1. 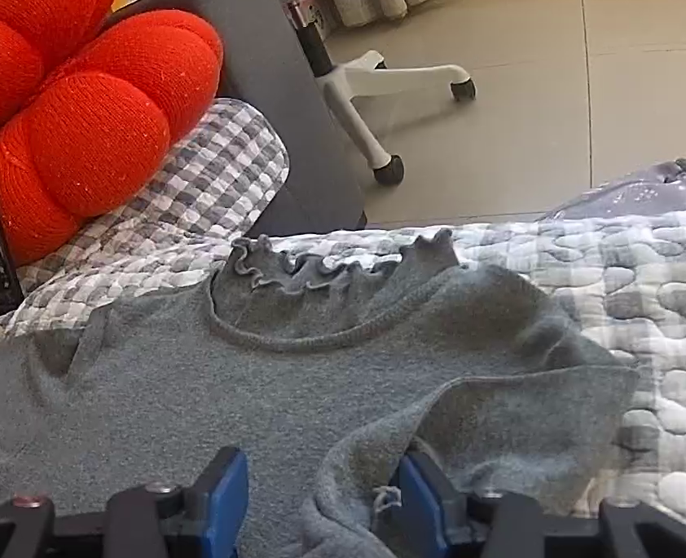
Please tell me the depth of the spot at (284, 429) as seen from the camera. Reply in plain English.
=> Estimated at 26.3 cm.
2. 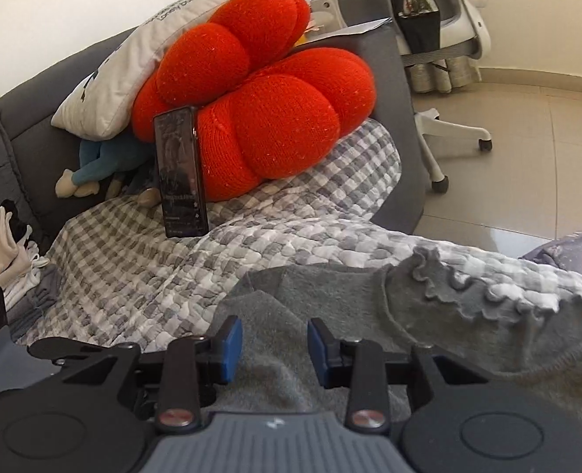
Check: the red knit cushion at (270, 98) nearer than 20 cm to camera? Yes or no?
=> No
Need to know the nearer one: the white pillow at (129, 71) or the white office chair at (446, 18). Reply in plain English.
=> Going with the white pillow.
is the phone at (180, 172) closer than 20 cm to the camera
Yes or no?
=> No
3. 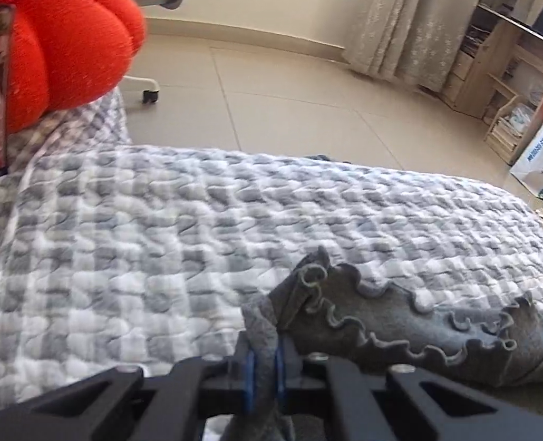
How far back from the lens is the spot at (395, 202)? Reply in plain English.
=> Maybe 38.5 cm.
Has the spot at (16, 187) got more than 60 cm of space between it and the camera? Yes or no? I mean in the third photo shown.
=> No
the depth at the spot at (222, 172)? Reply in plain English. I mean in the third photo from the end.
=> Roughly 63.8 cm from the viewpoint.
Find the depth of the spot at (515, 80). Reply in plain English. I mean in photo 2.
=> The depth is 137.4 cm.
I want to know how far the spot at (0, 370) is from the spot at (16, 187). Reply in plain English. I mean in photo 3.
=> 16.5 cm
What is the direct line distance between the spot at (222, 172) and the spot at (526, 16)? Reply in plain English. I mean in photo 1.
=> Around 128.2 cm.
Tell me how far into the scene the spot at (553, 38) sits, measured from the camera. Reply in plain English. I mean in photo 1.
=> 139.4 cm.
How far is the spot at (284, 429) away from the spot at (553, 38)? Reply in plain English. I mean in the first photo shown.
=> It comes to 143.4 cm.
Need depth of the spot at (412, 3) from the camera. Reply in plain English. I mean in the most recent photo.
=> Roughly 182.9 cm from the viewpoint.
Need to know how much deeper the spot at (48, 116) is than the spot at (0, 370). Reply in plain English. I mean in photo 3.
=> Depth difference is 21.4 cm.
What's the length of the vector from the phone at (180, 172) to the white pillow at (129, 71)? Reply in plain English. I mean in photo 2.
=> Estimated: 21.9 cm.
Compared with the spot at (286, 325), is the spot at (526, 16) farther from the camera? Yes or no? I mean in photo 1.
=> Yes
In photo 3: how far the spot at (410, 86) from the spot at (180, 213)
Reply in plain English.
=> 226.0 cm
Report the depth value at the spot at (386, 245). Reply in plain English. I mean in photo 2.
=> 26.6 cm or so.
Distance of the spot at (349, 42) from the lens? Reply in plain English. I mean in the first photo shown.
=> Approximately 182.0 cm.
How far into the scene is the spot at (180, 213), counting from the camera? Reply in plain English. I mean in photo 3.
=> Maybe 29.9 cm.
